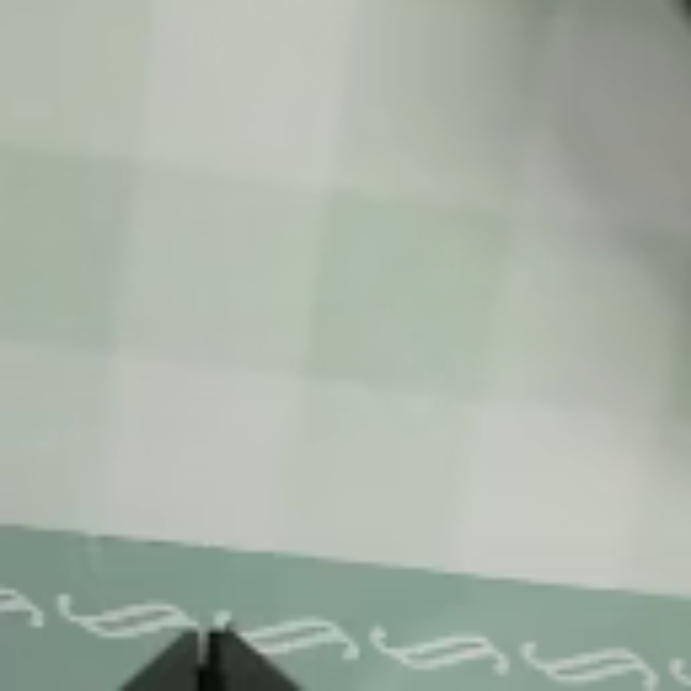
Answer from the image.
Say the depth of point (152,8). Around 248mm
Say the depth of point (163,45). Around 250mm
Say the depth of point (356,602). Around 283mm
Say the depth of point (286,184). Around 260mm
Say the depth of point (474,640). Around 291mm
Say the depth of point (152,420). Around 265mm
